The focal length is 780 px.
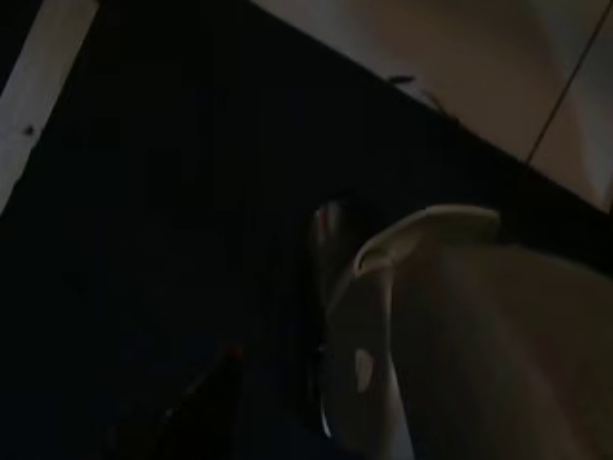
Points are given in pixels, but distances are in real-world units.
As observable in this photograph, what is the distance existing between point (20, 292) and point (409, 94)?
29.6 cm

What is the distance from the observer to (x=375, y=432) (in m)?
0.26

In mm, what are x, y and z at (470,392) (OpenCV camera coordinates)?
(30, 29, 137)

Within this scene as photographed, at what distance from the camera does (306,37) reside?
1.840ft

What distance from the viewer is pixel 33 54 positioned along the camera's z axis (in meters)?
0.55

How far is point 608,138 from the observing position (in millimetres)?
580

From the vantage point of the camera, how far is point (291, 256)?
1.847ft

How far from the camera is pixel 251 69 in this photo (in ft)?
1.84

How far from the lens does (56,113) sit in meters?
0.55

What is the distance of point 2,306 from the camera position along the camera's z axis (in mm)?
538

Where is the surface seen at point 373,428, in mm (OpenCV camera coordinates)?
(23, 68, 262)

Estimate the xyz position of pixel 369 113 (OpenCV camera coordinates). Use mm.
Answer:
(46, -83, 566)

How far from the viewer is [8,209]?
541mm
